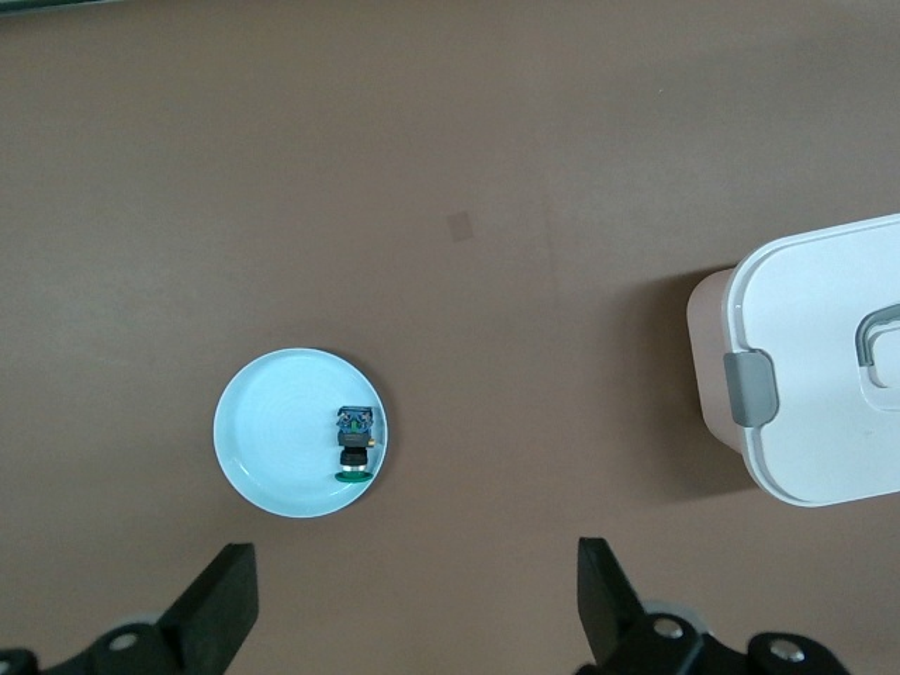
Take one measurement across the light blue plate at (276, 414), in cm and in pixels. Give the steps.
Actual span ≈ 18.6 cm
Edges: (214, 433), (387, 433)
Span in the image = 387 − 214 = 173 px
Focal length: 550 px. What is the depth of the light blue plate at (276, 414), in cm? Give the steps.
Distance from the camera = focal length × actual span / span in the image = 550 × 18.6 / 173 = 59.1 cm
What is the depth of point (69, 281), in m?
0.58
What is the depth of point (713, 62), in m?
0.59
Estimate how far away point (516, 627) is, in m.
0.62
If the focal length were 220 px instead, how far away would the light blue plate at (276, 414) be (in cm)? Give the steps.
Distance from the camera = focal length × actual span / span in the image = 220 × 18.6 / 173 = 23.7 cm
